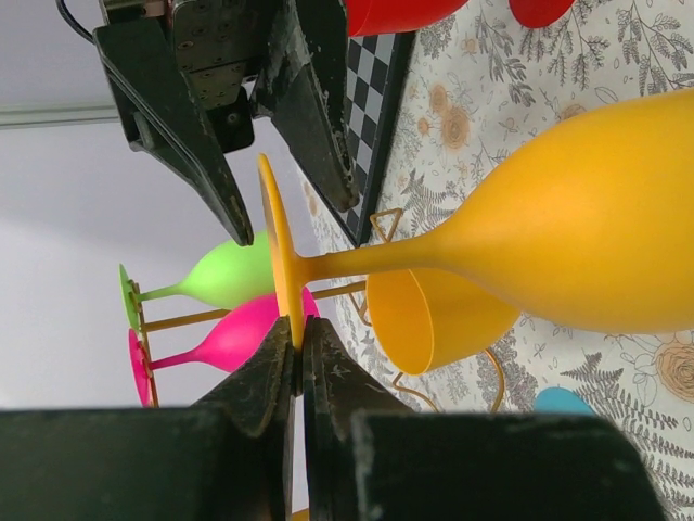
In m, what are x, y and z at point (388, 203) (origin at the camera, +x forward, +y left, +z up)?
(0.634, -0.055, 0.076)

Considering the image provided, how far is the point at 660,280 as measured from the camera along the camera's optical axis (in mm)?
127

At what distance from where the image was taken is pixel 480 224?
14.5 centimetres

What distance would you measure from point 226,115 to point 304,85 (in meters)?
0.086

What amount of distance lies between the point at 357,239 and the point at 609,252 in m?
0.571

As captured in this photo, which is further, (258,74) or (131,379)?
(131,379)

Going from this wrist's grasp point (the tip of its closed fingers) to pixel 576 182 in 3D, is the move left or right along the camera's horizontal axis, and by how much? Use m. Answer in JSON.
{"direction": "right", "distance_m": 0.076}

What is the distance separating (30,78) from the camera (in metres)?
0.806

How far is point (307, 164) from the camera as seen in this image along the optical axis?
0.184 meters

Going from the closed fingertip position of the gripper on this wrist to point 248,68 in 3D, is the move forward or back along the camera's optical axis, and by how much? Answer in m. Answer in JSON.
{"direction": "forward", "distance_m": 0.059}

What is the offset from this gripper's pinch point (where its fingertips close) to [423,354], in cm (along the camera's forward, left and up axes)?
(17.6, -6.5, -4.4)

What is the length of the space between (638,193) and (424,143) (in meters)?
0.425

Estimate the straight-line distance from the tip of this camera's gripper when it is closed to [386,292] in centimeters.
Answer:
20.5

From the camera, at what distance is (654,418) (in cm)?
34.1

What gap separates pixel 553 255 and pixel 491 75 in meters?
0.342

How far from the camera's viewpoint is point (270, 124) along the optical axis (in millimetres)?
974

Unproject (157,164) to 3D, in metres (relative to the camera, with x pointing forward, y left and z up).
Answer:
(0.862, 0.360, 0.182)

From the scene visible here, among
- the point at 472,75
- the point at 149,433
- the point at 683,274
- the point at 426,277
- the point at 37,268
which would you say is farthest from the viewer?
the point at 37,268

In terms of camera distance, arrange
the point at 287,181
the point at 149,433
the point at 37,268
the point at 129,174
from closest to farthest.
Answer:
the point at 149,433 → the point at 37,268 → the point at 129,174 → the point at 287,181

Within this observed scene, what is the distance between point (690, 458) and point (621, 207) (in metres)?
0.290

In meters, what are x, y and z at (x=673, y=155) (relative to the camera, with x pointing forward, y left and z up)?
(0.128, -0.086, 0.027)

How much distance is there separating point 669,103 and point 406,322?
23.3 centimetres

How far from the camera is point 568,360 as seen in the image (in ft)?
1.320

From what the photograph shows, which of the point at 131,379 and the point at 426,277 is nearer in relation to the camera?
the point at 426,277

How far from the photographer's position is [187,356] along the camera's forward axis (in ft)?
1.370

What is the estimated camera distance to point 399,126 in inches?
22.73
